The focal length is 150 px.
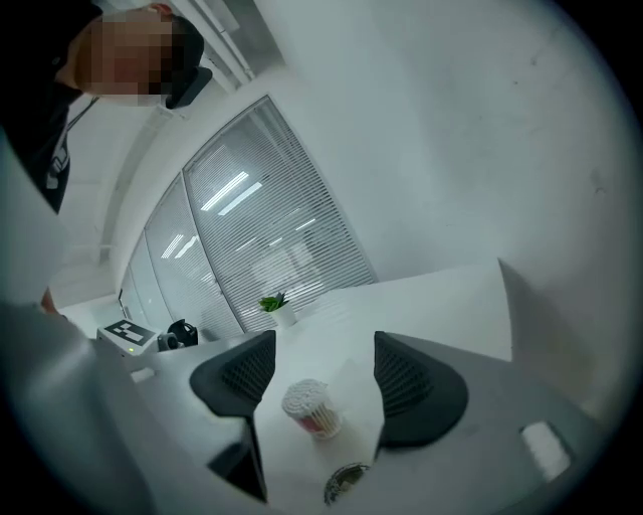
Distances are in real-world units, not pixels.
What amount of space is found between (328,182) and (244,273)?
37.12 inches

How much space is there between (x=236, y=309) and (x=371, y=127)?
177.7 centimetres

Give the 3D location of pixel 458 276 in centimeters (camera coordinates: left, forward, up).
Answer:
(-41.8, 35.6, -6.1)

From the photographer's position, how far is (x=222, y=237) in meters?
1.169

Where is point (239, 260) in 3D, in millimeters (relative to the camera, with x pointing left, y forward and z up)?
(645, 1160, -36)

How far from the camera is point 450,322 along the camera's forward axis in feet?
0.805

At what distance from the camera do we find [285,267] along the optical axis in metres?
1.097

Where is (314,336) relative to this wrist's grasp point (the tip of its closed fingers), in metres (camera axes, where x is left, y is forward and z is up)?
(0.005, 0.358, -0.212)

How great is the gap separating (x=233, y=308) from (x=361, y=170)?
1.505 meters

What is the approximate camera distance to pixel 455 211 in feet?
1.366

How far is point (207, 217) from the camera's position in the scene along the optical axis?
1.182m

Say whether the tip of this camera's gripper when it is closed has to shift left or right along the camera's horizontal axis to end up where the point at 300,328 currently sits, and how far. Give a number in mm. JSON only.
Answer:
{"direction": "left", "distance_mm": 66}

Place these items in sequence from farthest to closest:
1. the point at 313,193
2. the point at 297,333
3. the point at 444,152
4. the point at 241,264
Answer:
the point at 241,264 → the point at 313,193 → the point at 297,333 → the point at 444,152

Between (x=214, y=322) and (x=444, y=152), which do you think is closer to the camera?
(x=444, y=152)

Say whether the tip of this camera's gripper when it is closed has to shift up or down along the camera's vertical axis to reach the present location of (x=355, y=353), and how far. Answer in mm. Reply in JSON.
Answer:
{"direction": "down", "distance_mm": 169}

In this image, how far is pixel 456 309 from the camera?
0.263 metres

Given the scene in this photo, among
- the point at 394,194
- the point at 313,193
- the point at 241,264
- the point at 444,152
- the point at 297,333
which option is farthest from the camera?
the point at 241,264

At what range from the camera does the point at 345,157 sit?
0.917 meters

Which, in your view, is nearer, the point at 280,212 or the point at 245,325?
the point at 280,212

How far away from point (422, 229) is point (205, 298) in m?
1.897

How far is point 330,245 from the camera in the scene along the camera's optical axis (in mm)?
1027

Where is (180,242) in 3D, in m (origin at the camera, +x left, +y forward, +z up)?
(1.469, 1.284, 0.135)

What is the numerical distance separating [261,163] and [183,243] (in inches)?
45.58

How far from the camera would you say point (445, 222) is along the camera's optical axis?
0.508 metres

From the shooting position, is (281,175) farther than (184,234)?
No

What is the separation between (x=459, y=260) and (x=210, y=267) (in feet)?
5.724

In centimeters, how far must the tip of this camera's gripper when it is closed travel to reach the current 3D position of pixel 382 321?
35.2
